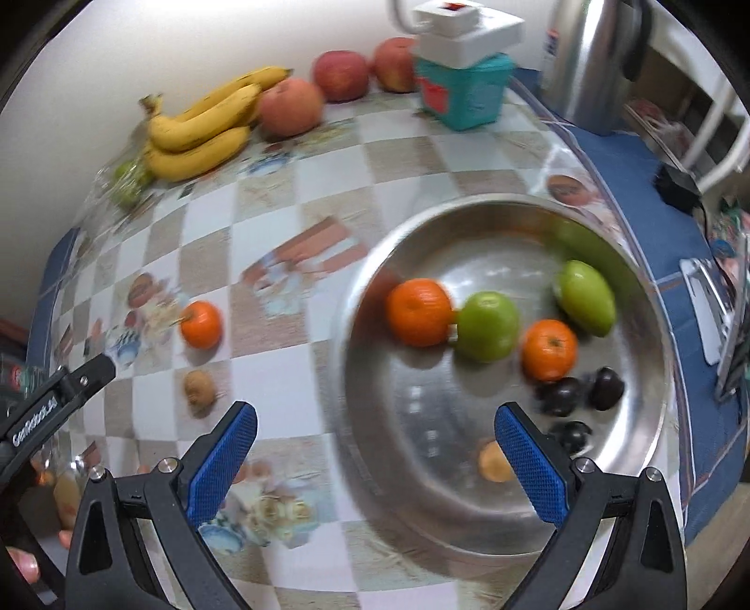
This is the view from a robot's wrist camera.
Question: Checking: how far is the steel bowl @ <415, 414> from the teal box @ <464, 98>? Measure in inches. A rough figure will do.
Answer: 10 in

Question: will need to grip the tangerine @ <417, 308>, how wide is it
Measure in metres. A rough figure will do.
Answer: 0.04 m

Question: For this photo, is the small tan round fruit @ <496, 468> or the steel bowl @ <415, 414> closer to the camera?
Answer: the small tan round fruit

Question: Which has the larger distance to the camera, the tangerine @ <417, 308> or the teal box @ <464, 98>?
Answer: the teal box

